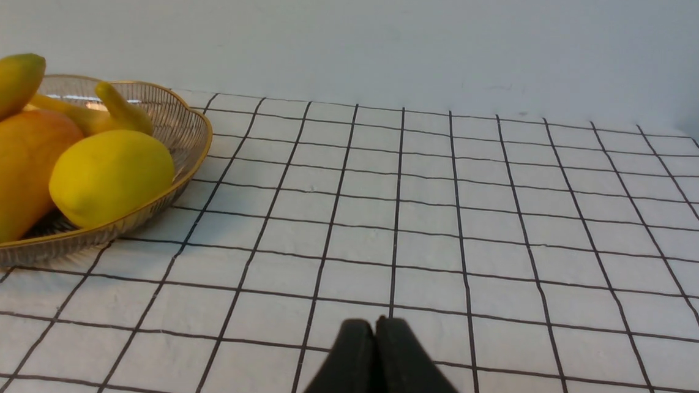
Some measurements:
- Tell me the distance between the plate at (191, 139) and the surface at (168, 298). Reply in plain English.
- Around 15.4 cm.
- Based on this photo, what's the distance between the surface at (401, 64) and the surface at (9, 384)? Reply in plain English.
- roughly 42.4 cm
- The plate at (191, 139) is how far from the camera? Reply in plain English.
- 44.7 cm from the camera.
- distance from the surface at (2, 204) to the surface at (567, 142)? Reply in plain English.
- The distance is about 47.1 cm.
